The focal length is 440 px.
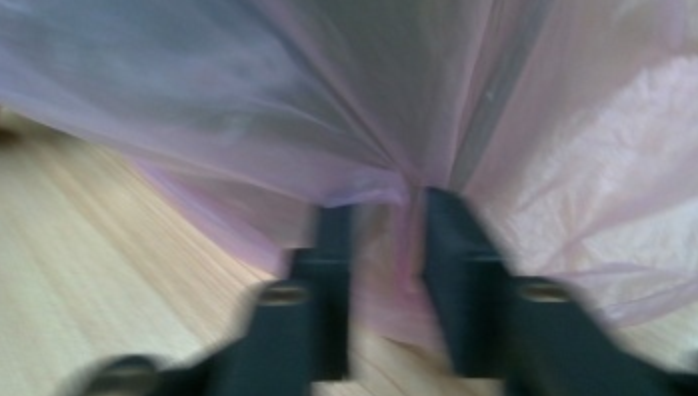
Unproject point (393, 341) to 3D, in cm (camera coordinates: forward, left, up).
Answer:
(10.1, -1.0, -3.3)

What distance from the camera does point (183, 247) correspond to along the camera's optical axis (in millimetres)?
166

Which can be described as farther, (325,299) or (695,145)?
(695,145)

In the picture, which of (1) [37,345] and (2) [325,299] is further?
(1) [37,345]

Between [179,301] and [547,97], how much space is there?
14.7 cm

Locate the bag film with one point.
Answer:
(581,153)

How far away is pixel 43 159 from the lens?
9.50 inches

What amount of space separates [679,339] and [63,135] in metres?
0.293

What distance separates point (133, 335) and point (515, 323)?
130 mm

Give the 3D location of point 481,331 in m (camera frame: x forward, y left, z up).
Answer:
(0.075, -0.023, -0.023)

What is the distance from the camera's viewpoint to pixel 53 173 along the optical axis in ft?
0.752

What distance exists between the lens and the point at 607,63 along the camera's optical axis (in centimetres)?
16.4

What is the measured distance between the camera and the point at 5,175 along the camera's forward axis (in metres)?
0.243

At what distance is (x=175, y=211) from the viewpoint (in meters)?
0.179

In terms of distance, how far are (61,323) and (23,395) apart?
0.081ft

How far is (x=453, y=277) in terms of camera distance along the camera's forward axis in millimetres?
78

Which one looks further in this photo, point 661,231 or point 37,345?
point 37,345

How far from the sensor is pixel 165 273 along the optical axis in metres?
0.160
